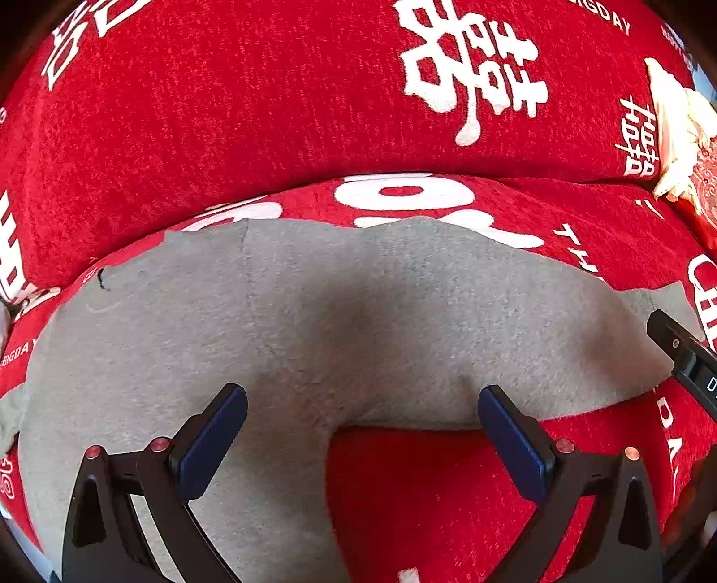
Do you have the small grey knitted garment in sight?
Yep

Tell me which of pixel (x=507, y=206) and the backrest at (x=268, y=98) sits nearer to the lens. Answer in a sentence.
Of pixel (x=507, y=206) and the backrest at (x=268, y=98), the camera is closer to the backrest at (x=268, y=98).

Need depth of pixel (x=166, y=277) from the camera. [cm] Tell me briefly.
The camera's distance to pixel (x=166, y=277) comes out to 20.1 cm.

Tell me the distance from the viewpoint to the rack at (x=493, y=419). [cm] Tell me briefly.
I don't see any rack in this image.

